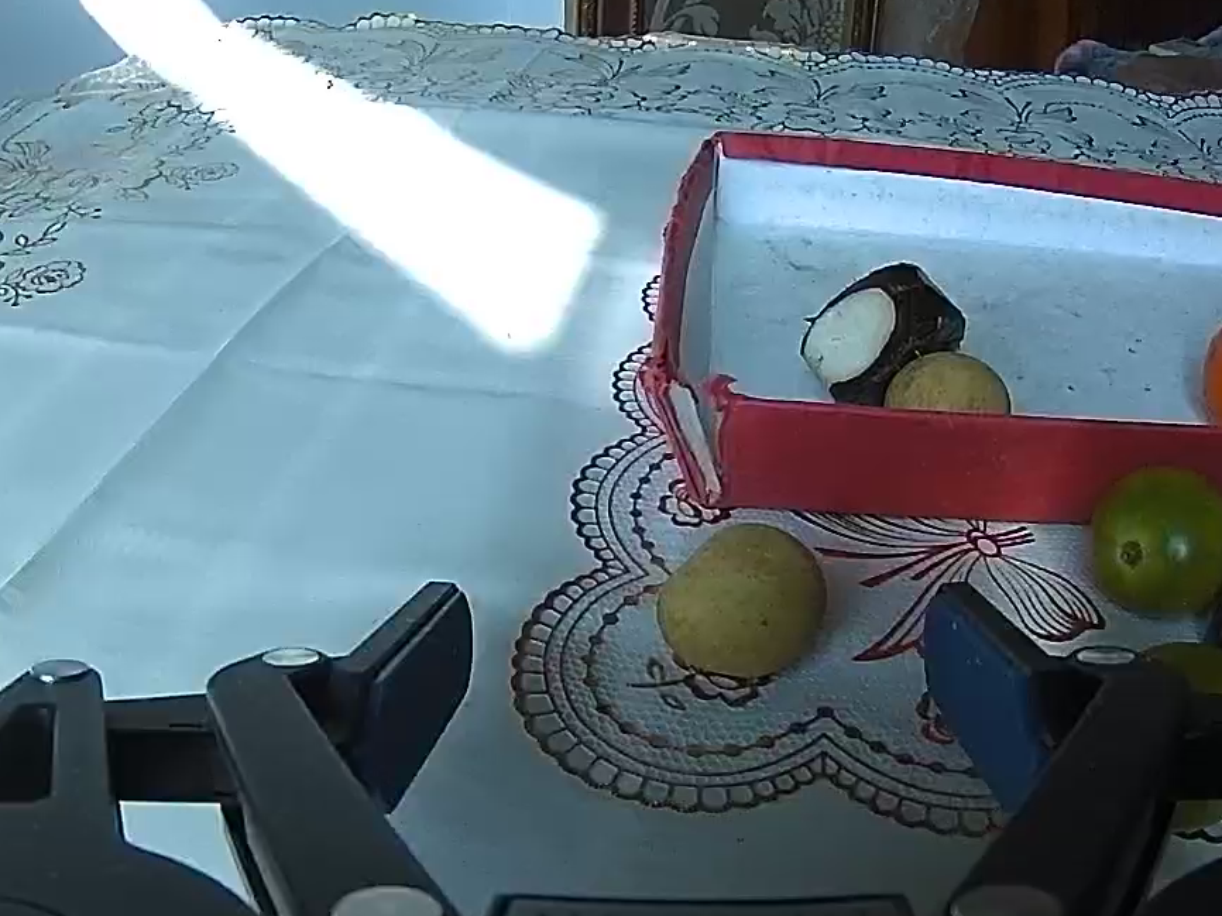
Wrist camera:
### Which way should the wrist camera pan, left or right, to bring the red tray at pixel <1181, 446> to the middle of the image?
right

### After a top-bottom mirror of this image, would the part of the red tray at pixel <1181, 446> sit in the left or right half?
right

